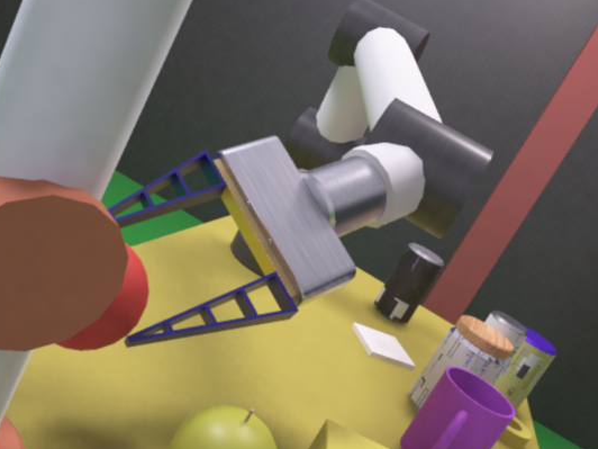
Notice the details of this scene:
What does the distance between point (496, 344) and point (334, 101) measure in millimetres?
380

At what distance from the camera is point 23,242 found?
264 mm

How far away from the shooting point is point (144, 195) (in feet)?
1.530

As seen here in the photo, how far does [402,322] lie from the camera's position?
3.370 ft

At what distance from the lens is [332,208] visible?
0.502m

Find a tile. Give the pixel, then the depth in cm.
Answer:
(382, 347), 87.5 cm

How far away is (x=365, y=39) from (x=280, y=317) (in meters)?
0.457

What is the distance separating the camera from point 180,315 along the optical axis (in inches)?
17.04

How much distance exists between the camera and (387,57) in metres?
0.729

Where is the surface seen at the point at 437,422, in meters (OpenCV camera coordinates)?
(0.139, 0.198, 0.627)

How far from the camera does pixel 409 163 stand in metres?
0.544

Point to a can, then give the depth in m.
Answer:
(408,284), 1.007 m

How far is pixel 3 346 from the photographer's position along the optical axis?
0.283 metres

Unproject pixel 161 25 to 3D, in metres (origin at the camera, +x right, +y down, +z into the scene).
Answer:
(-0.057, -0.082, 0.267)
